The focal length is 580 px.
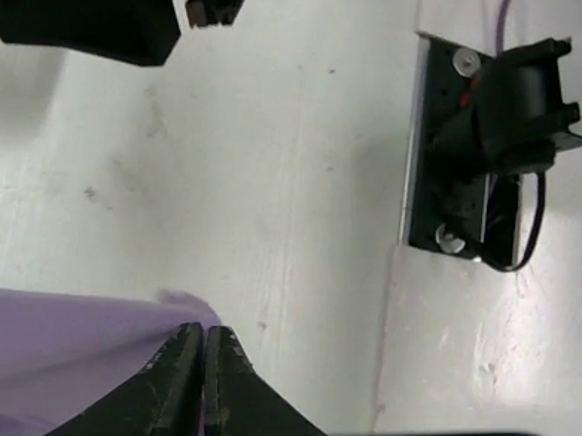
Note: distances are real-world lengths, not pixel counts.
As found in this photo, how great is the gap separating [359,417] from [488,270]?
18.8 centimetres

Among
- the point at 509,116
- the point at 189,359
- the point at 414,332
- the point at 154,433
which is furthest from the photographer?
the point at 414,332

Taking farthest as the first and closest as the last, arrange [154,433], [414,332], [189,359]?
[414,332], [189,359], [154,433]

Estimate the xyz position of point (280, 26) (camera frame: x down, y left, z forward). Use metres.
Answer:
(-0.166, 0.011, 0.526)

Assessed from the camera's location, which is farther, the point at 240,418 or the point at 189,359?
the point at 189,359

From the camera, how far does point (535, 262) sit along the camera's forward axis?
0.59 m

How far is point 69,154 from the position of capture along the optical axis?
43.4 cm

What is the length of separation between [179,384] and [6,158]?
0.38 meters

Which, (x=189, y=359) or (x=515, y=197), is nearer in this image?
(x=189, y=359)

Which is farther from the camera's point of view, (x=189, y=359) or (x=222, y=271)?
(x=222, y=271)

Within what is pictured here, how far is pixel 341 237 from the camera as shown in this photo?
1.690ft

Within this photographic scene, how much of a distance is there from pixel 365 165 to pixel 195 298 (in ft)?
0.65

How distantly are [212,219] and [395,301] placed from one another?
0.582ft

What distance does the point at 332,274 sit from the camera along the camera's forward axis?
0.51 meters

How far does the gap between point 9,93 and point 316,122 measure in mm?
253

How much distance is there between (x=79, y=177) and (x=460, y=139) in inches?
12.43

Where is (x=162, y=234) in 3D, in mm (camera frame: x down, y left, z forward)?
(13, 101, 452)

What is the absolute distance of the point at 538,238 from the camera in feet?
1.93

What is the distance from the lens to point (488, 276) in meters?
0.56

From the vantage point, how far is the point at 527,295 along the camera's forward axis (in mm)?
576

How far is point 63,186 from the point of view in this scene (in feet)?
1.41

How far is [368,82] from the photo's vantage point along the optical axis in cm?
55.1

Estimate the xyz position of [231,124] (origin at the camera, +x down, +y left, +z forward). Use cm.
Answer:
(-7.8, 5.1, 49.2)
